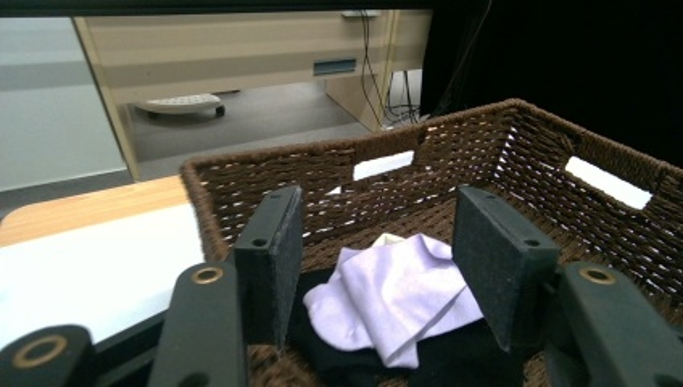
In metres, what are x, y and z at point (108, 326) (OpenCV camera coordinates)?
(-0.189, 0.108, 0.281)

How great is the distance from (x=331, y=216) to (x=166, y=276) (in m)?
0.165

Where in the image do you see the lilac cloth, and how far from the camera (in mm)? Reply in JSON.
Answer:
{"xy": [395, 294], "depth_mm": 282}

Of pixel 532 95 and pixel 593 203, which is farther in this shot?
pixel 532 95

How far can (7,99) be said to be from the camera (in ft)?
3.653

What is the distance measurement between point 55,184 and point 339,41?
1.284 metres

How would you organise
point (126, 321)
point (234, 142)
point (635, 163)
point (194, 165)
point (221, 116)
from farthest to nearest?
1. point (221, 116)
2. point (234, 142)
3. point (635, 163)
4. point (126, 321)
5. point (194, 165)

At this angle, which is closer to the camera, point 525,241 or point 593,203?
point 525,241

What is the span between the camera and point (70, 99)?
118.8 cm

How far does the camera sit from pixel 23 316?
28.4cm

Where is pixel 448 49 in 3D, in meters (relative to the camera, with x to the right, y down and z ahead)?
(0.476, -0.646, 1.557)

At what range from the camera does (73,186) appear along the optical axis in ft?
4.459

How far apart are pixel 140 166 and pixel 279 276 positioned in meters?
1.705

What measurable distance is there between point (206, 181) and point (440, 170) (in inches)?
10.18

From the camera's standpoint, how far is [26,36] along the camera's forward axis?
3.444ft

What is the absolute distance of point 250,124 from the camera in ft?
6.238

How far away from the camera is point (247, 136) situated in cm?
179.5

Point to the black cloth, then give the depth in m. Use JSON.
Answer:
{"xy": [450, 358], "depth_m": 0.254}

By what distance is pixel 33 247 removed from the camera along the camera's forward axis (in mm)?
341
